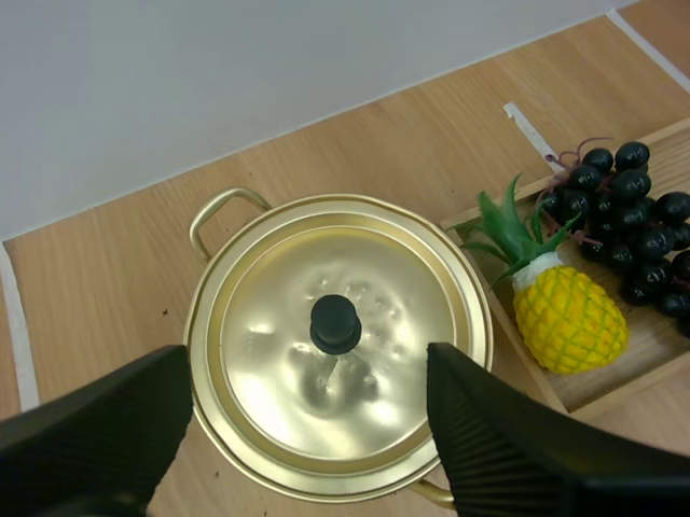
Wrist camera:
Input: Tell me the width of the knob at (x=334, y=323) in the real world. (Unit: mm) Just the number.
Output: 25
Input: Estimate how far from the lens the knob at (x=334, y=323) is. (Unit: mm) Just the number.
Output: 208
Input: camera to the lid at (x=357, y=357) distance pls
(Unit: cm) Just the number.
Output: 22.4
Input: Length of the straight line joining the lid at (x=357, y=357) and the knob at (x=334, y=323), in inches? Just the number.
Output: 1.1
